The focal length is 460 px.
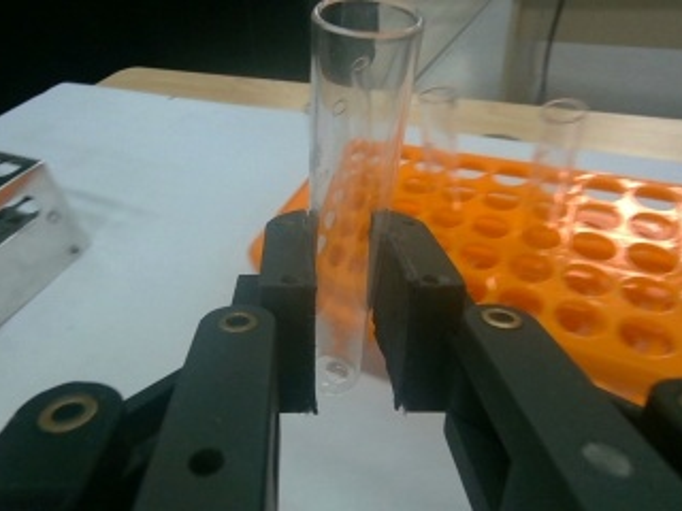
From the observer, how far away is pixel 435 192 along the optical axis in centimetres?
25.9

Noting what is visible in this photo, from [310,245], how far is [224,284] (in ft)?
0.738

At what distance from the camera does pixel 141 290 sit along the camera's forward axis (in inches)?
11.60

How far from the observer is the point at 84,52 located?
2.975ft

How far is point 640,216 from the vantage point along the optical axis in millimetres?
233

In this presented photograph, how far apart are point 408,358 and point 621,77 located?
2.010 metres

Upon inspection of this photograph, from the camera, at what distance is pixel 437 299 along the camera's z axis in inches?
2.99

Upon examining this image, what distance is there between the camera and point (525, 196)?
24.9 centimetres

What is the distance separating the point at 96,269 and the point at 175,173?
118 millimetres

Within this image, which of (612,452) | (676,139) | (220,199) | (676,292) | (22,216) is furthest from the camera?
(676,139)

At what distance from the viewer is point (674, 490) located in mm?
44

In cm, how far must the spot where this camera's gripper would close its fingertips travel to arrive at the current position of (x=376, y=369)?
13.6

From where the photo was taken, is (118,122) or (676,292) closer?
(676,292)

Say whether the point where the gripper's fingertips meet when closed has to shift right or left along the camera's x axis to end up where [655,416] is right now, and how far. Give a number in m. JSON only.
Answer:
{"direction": "right", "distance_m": 0.039}

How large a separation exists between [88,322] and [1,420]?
6.9cm

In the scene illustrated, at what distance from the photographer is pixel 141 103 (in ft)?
1.680

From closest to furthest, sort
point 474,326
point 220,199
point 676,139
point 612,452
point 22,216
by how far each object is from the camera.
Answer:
point 612,452 < point 474,326 < point 22,216 < point 220,199 < point 676,139

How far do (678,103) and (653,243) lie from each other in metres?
1.885

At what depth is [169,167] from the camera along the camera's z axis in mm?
403

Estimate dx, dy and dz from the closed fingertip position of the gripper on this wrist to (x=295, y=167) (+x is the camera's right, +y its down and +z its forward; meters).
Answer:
(-0.039, -0.080, 0.269)

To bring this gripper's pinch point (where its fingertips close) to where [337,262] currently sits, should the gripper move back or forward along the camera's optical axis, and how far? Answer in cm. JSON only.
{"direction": "back", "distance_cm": 3.3}

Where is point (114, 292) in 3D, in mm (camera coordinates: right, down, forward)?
(-150, 25, 295)

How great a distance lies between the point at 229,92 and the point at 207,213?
0.264 meters

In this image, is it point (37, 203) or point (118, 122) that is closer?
point (37, 203)

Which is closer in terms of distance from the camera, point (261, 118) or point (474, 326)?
point (474, 326)

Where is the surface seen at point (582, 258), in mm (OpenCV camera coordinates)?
(107, 1, 213)

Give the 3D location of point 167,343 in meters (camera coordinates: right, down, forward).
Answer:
(-0.101, 0.051, 0.261)
